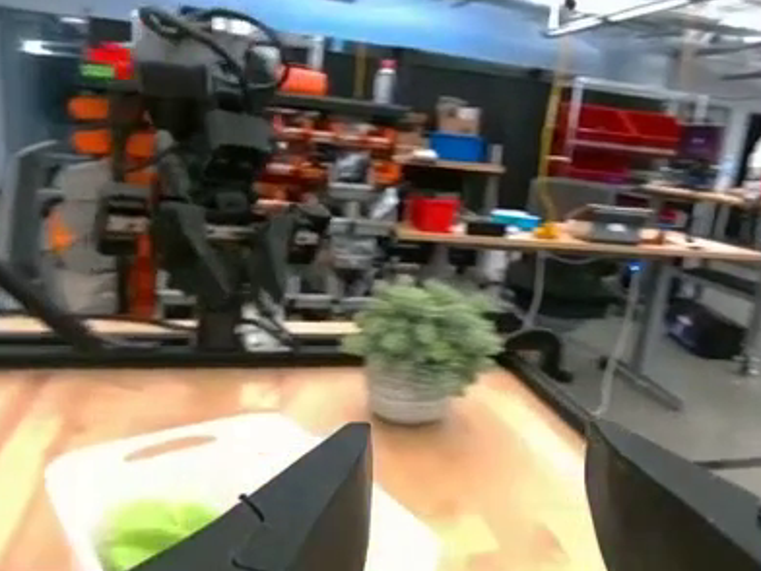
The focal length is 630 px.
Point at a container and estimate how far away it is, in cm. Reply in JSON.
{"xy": [459, 148], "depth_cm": 489.3}
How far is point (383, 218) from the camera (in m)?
2.347
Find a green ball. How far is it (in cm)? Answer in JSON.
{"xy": [152, 523], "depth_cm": 37.9}
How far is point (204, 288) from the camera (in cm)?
44.8
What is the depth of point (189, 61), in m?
0.466
